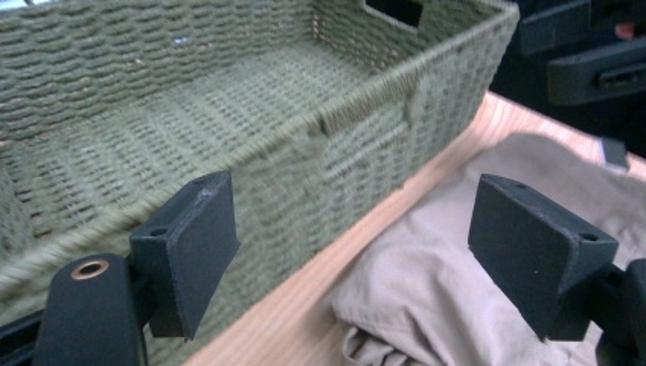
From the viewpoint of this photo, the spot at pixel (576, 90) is 0.167 metres away.
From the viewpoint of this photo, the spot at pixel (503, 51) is 0.300 metres away.
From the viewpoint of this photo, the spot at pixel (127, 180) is 0.275 metres away.
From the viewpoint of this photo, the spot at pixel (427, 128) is 0.264 metres away.
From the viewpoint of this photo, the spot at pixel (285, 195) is 0.173 metres away.
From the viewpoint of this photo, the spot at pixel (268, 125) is 0.333 metres away.
